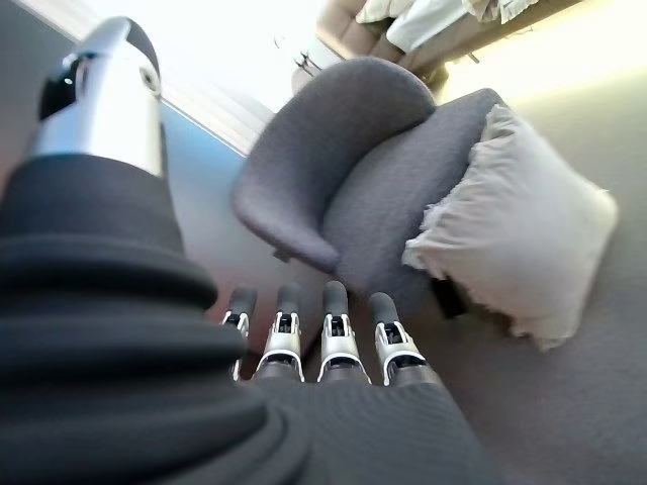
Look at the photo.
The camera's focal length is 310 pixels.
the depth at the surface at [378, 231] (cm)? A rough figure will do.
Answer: approx. 83 cm
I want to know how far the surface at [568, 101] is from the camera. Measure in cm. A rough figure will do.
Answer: approx. 109 cm
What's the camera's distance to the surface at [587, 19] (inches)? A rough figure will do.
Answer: approx. 45 in
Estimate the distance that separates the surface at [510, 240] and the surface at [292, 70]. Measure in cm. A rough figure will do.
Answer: approx. 189 cm
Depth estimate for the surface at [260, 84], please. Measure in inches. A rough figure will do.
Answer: approx. 82 in
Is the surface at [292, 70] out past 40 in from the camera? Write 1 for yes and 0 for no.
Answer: 1
